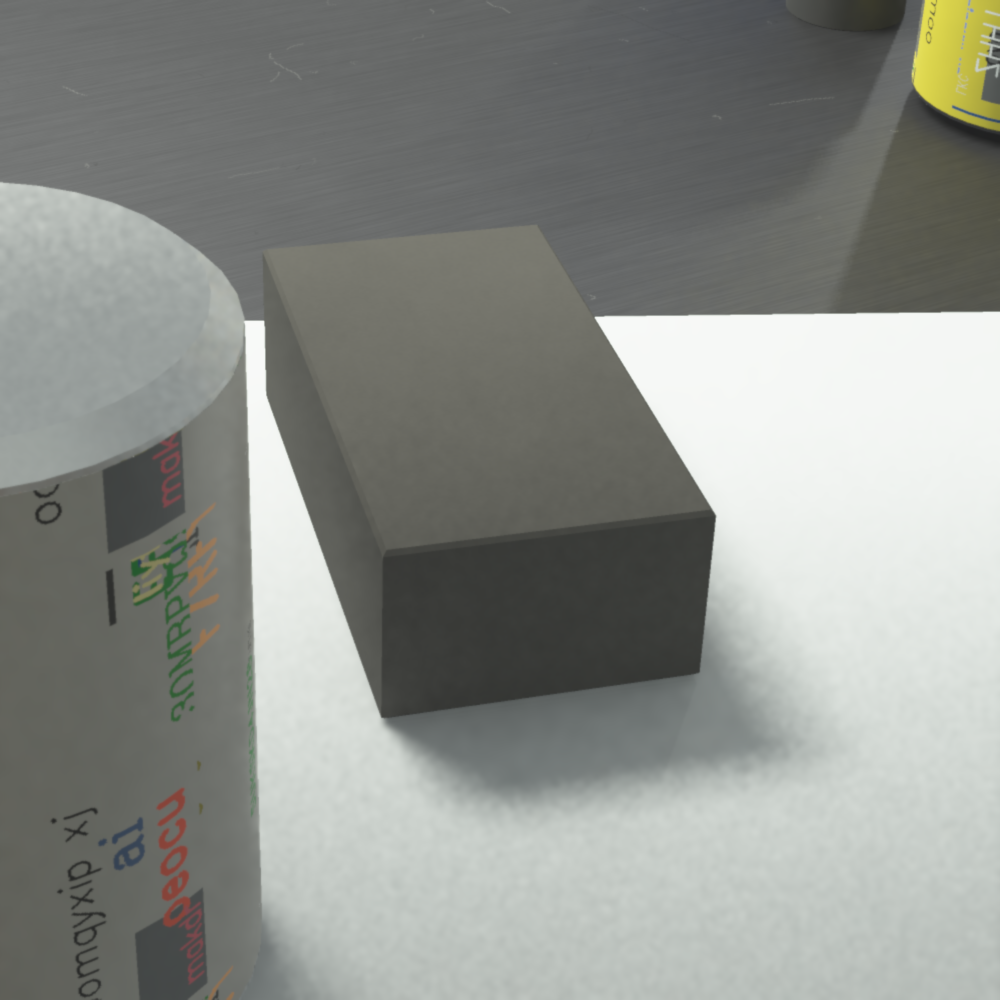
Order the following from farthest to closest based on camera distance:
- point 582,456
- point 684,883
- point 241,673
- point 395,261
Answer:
point 395,261, point 582,456, point 684,883, point 241,673

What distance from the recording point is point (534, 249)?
0.459 metres

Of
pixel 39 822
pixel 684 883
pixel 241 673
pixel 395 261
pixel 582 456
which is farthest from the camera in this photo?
pixel 395 261

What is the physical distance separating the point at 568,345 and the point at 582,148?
0.641 ft

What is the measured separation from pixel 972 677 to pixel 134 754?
176 mm

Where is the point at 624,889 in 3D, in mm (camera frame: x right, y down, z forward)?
(19, 60, 357)

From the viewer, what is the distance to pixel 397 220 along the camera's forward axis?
0.573 meters

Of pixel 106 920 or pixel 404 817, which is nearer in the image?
pixel 106 920

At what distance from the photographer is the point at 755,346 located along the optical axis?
500 mm

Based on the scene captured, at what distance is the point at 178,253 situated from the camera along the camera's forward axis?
29.2 cm

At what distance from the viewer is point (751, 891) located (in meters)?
0.358

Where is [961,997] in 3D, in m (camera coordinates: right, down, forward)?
(0.068, 0.073, 0.341)

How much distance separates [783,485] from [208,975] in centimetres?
18.1

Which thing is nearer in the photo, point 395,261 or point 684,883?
point 684,883

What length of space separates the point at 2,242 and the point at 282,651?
0.422 ft

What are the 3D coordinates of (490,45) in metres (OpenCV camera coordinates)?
(-0.003, -0.132, 0.667)

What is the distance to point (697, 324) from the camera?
0.507 metres

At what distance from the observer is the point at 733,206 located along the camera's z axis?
58.6cm

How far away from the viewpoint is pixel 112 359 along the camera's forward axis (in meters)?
0.269

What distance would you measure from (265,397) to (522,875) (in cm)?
15.0

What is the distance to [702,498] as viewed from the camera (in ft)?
1.267

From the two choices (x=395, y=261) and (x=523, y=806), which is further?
(x=395, y=261)

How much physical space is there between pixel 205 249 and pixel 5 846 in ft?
0.965
